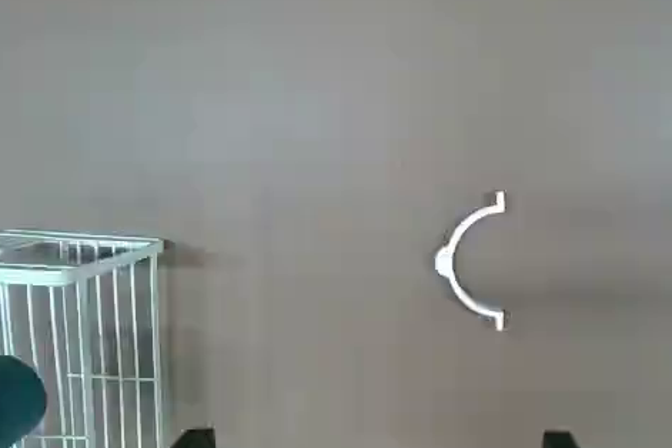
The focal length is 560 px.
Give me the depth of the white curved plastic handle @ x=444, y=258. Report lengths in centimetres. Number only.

61

